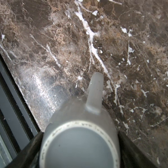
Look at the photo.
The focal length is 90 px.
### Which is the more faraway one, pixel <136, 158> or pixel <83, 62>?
pixel <83, 62>

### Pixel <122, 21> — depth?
17.7 cm

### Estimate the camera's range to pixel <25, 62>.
17.0 cm

